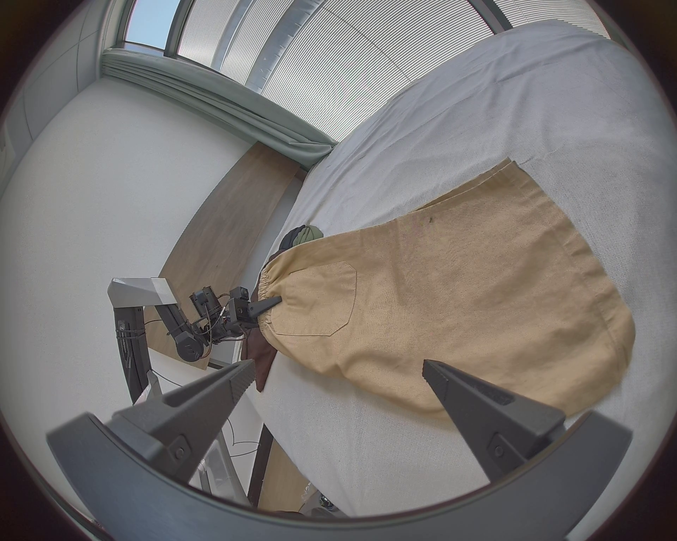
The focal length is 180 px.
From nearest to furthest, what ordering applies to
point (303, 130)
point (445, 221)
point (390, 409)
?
1. point (390, 409)
2. point (445, 221)
3. point (303, 130)

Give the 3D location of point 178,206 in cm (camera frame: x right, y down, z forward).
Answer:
(-89.5, -36.4, 79.2)

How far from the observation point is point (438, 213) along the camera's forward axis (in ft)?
0.675

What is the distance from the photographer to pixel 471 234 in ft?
0.567

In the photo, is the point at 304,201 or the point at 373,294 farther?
the point at 304,201

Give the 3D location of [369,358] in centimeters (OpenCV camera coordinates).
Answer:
(3.5, 9.7, 18.9)

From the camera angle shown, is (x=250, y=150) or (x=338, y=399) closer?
(x=338, y=399)

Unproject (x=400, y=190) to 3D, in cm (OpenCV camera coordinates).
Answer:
(12.2, -15.6, 32.4)

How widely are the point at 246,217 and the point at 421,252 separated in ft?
3.500

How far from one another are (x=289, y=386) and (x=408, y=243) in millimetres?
344

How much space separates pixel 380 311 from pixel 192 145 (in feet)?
4.956

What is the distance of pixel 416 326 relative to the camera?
177 millimetres

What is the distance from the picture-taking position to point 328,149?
1120 mm

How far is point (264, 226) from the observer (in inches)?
41.81

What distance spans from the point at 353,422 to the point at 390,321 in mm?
140

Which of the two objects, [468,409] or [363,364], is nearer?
[468,409]

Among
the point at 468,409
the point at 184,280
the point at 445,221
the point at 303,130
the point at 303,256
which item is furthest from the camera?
the point at 303,130

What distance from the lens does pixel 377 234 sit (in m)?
0.254

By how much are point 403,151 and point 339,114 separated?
37.32 inches

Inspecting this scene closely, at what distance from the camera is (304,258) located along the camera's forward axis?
0.312m

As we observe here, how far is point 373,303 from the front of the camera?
22.8cm

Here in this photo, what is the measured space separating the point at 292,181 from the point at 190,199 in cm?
70.8

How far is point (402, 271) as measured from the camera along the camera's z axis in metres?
0.217
